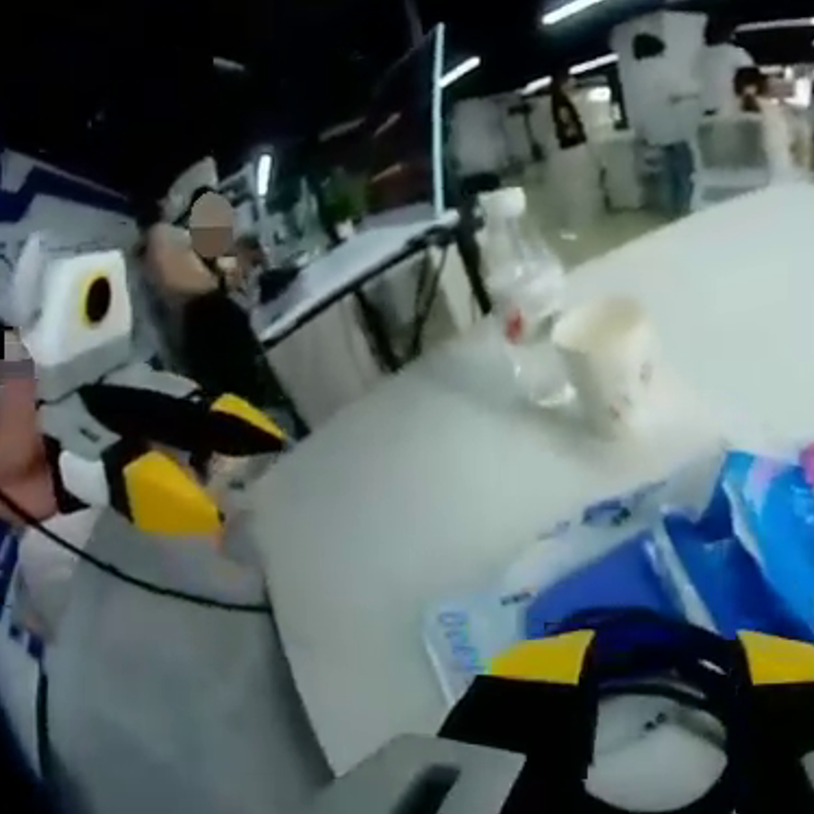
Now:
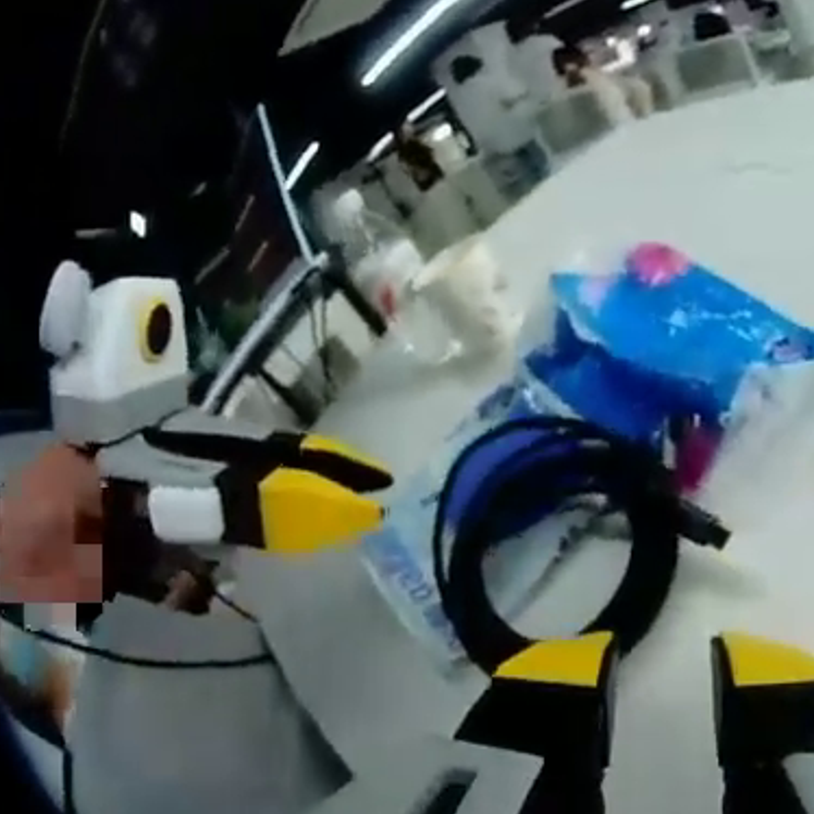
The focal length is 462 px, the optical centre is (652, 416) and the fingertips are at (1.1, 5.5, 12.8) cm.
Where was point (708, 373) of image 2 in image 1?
out of view
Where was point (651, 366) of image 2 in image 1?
[796, 611]
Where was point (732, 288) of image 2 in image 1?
out of view
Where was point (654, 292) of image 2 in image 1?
out of view
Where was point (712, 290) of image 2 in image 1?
out of view
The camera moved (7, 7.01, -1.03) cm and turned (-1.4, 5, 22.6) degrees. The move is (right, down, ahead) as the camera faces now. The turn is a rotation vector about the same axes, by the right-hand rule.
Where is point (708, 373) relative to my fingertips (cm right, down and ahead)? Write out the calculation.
In image 1: out of view, so can't triangulate
Depth by eye ≈ 16.6 cm
Right of the camera = (x − centre x) × depth ÷ focal length = (708 − 652) × 16.6 ÷ 462 = 2.0 cm
Down from the camera = (y − centre y) × depth ÷ focal length = (373 − 416) × 16.6 ÷ 462 = -1.5 cm
Offset = (right, down, depth) − fingertips = (2.0, -1.5, 16.6) − (1.1, 5.5, 12.8) = (0.9, -7.0, 3.8) cm
Between the fingers? no
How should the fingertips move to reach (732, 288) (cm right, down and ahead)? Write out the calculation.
In image 1: out of view, so can't triangulate
Depth by eye ≈ 21.5 cm
Right of the camera ≈ 3.9 cm
Down from the camera ≈ -6.2 cm
Offset = (right, down, depth) − fingertips = (3.9, -6.2, 21.5) − (1.1, 5.5, 12.8) = (2.8, -11.7, 8.7) cm
Between the fingers? no
